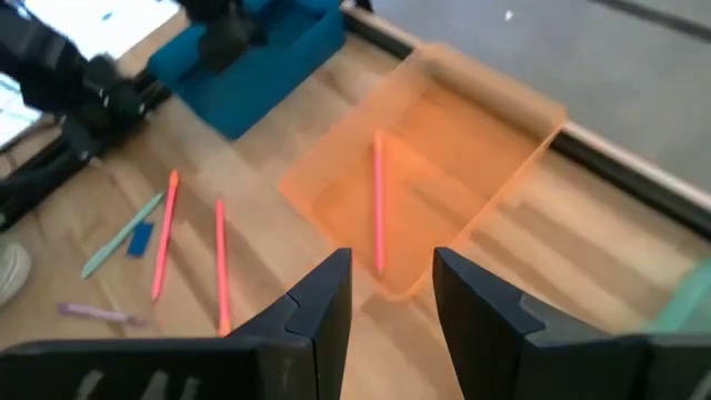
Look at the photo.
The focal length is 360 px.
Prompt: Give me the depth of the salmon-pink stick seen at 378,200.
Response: 42.2 cm.

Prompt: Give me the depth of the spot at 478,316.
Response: 7.5 cm.

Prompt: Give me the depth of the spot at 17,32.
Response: 42.3 cm.

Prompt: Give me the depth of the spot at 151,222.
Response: 48.6 cm.

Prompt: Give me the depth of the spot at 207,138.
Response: 53.5 cm.

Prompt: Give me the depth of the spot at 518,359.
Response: 6.0 cm.

